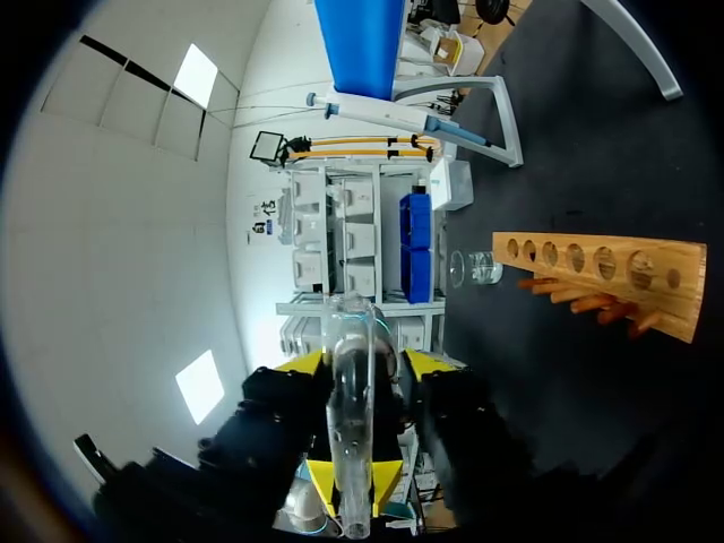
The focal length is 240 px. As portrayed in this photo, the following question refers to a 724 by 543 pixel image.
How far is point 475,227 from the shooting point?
482 mm

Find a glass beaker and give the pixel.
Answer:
[475,268]

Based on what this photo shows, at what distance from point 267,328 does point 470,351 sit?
2.500 m

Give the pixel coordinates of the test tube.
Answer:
(348,420)

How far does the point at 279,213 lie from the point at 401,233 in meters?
1.257

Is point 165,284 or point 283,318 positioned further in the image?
point 283,318

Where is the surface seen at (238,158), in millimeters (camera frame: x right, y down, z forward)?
(-1495, -1227, 2287)

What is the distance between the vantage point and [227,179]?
2319mm

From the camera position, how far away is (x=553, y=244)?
0.486 ft

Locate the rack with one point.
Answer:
(600, 277)

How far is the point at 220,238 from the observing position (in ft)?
7.458

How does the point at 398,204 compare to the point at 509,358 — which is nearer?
the point at 509,358

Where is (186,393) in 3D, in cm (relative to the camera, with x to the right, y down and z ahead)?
(-159.8, 113.7, 141.9)

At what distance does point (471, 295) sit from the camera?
0.520 m

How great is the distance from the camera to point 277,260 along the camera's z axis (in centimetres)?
241.3

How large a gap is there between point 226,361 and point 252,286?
952 mm

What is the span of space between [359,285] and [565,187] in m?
1.677

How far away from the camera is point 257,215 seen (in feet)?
7.745

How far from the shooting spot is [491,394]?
14.90 inches

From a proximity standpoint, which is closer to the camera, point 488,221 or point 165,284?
point 488,221
